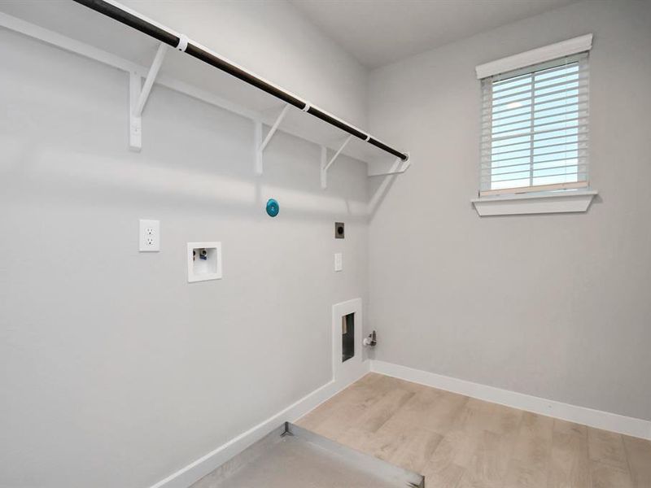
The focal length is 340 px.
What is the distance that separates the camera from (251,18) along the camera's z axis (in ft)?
5.66

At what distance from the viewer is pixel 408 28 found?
222 cm

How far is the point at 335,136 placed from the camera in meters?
2.08

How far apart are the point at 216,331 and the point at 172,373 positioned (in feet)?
0.83

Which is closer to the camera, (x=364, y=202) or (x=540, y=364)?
(x=540, y=364)

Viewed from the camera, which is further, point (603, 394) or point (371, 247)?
point (371, 247)

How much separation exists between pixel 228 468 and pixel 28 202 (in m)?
1.32

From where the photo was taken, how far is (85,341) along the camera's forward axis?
1.14 meters

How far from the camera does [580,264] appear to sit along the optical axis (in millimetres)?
1991

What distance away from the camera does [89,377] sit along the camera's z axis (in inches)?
45.3

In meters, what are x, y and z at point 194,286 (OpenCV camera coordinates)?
(-0.57, 0.19, 1.48)

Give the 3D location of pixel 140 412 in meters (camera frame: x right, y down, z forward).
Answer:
(-0.71, 0.65, 1.29)

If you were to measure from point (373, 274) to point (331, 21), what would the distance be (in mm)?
1798

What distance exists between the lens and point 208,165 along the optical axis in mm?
1539

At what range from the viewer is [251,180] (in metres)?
1.74

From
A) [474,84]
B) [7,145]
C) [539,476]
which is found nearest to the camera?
[7,145]

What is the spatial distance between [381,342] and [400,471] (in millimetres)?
1242

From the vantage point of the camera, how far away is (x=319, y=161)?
2.21 meters

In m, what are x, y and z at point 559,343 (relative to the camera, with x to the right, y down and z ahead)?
(1.40, 0.60, 2.05)

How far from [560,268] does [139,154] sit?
230cm

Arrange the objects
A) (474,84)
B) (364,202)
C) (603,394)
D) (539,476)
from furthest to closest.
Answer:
1. (364,202)
2. (474,84)
3. (603,394)
4. (539,476)

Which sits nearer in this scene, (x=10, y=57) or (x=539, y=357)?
(x=10, y=57)

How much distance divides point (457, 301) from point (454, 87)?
4.90ft
